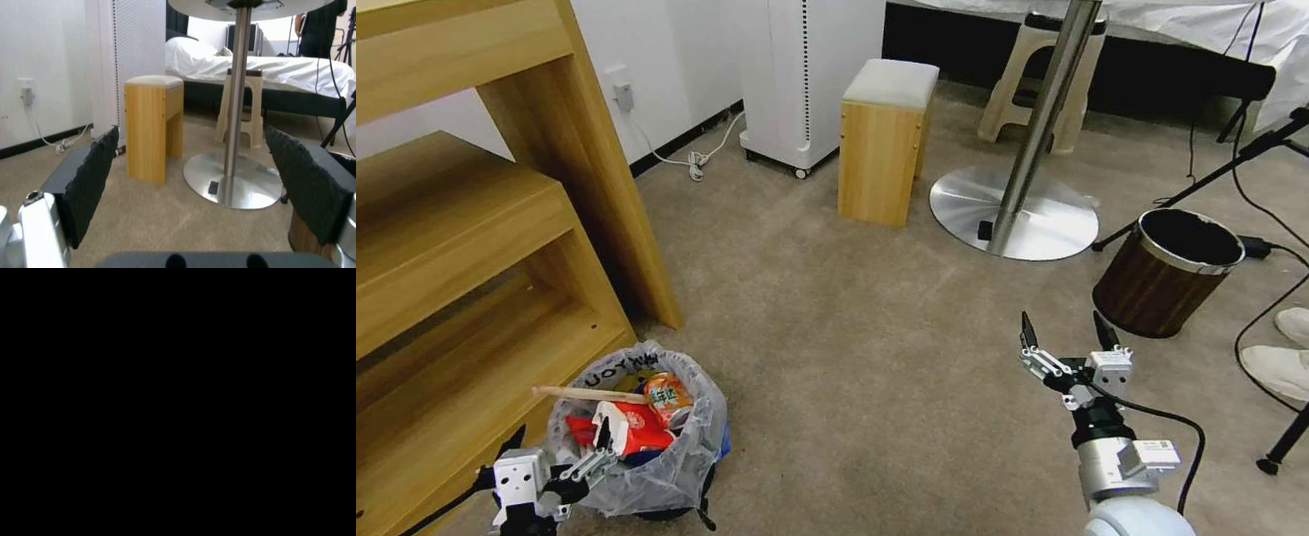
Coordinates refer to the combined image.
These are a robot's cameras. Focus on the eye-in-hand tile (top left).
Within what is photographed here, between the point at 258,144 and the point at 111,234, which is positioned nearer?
the point at 111,234

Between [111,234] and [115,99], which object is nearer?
[111,234]

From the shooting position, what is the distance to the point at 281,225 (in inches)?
30.70

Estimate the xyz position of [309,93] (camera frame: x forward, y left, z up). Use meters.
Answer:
(1.700, -1.234, 0.276)

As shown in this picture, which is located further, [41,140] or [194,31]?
[194,31]

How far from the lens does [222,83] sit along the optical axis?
2057 millimetres

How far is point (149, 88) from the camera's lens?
0.916 m

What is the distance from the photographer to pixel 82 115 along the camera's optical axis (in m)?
1.620

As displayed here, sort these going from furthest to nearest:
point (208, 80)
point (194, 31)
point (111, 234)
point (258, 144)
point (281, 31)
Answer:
point (281, 31) → point (194, 31) → point (208, 80) → point (258, 144) → point (111, 234)

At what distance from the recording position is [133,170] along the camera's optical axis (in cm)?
103.2

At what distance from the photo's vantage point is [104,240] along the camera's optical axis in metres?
0.671

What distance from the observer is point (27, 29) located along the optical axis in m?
1.202

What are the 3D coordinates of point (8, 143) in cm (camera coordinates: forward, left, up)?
(117.3, 113.2, -5.9)

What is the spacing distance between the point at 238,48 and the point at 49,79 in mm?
1356

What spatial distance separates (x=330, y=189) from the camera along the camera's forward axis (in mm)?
76

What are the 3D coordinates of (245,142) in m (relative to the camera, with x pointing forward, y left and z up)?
(1.602, -0.586, -0.065)

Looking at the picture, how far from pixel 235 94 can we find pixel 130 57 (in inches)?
28.72

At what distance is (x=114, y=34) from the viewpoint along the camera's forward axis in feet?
3.631

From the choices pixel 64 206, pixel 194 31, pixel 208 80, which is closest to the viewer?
pixel 64 206

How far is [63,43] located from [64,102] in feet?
1.117

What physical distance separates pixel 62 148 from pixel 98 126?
28.6 cm

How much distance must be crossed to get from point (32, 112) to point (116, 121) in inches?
24.98

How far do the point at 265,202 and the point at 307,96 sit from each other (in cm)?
126.1
